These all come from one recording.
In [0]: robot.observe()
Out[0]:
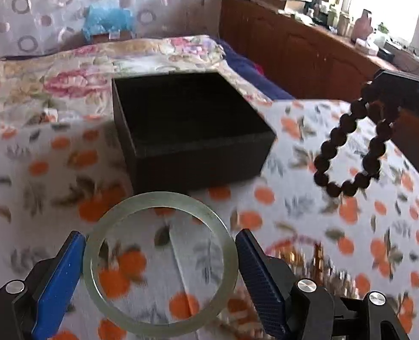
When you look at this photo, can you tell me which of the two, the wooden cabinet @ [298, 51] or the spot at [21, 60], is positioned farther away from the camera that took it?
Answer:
wooden cabinet @ [298, 51]
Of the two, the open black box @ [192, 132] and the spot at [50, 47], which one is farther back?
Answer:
spot at [50, 47]
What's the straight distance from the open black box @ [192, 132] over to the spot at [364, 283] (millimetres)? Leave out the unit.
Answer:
242
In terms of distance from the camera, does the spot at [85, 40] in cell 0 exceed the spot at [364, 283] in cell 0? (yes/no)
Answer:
yes
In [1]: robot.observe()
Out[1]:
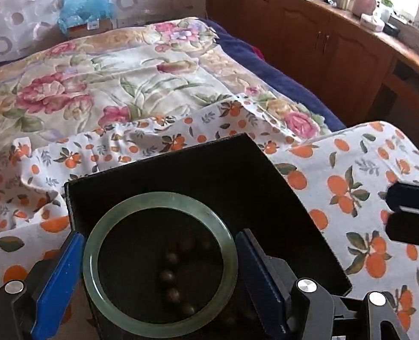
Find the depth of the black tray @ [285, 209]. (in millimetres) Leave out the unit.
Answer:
162
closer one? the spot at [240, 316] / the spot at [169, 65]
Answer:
spot at [240, 316]
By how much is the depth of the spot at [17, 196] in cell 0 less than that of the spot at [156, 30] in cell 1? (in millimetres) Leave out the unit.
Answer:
906
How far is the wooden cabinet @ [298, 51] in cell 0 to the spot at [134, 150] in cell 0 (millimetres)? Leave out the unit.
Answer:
1621
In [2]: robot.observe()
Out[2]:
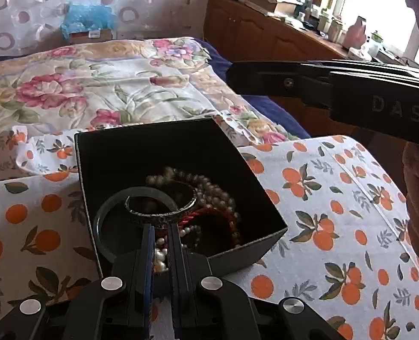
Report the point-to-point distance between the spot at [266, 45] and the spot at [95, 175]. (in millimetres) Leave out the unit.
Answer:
1653
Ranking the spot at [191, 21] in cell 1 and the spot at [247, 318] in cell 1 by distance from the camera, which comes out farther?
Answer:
spot at [191, 21] in cell 1
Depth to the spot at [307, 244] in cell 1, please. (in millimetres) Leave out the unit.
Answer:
149
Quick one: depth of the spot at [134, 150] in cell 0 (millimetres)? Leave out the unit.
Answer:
183
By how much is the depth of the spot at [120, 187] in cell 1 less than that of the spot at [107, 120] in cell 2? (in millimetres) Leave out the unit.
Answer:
567
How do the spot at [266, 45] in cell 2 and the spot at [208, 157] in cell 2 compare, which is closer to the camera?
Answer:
spot at [208, 157] in cell 2
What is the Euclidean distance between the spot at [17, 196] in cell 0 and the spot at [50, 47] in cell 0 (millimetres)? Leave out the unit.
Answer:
1903
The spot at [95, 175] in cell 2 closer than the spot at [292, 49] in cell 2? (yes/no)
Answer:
yes
